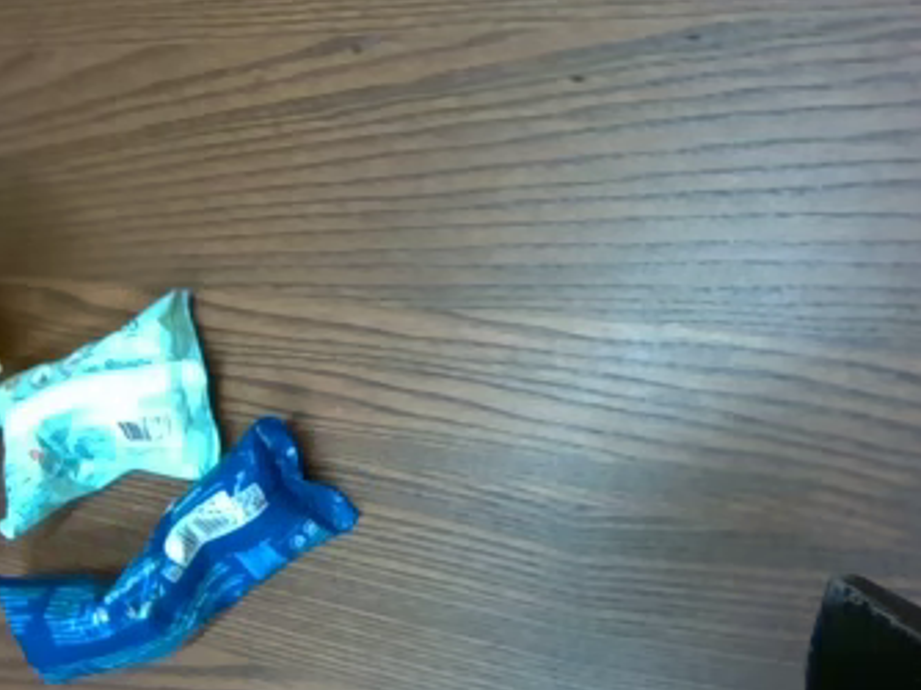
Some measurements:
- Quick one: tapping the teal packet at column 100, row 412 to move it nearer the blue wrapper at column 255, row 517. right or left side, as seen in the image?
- left
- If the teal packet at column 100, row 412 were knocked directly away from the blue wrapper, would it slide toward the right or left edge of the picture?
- left
